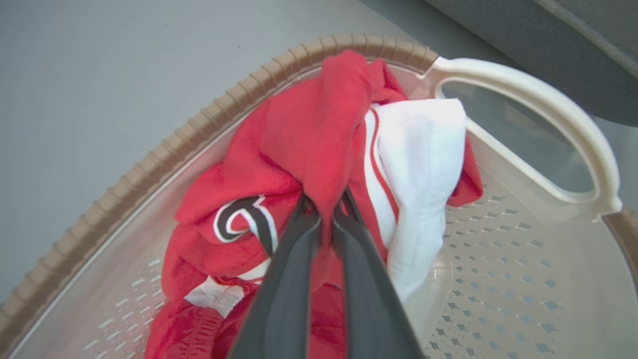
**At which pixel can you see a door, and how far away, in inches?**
Can't see any door.

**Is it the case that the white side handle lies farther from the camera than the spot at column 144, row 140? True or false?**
False.

